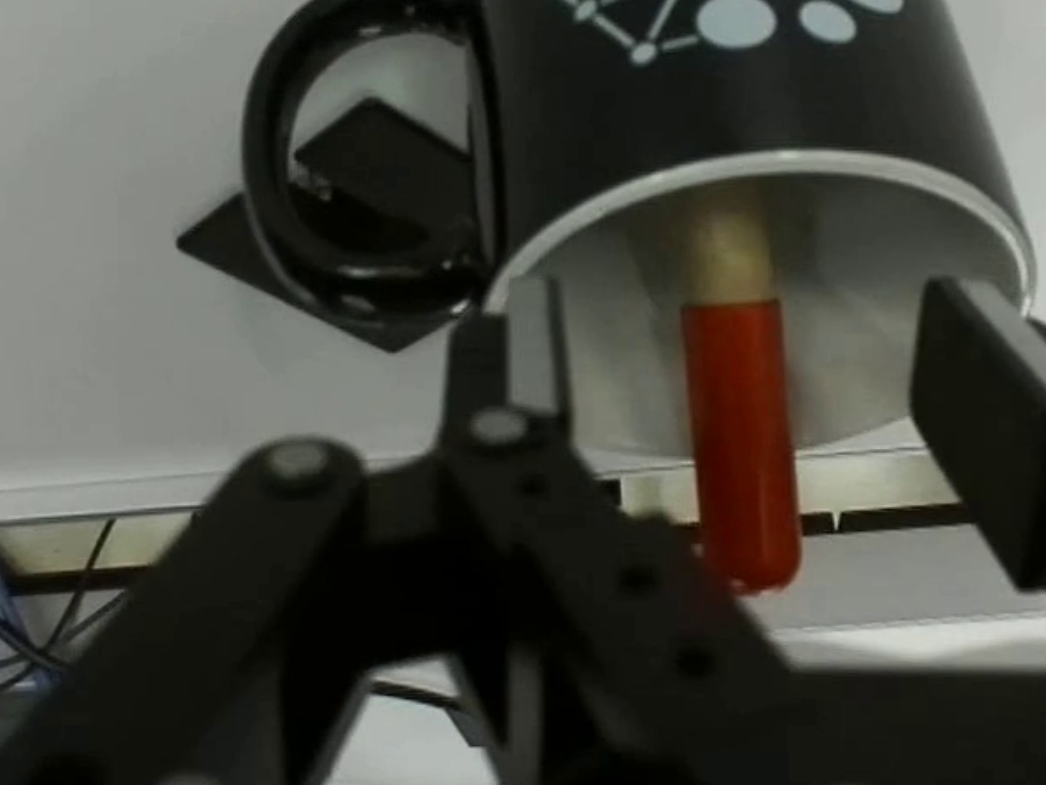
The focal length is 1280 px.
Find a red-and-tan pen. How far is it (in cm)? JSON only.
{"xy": [730, 315], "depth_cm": 19.4}
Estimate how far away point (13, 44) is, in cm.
27.3
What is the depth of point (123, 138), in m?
0.298
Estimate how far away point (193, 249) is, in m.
0.326
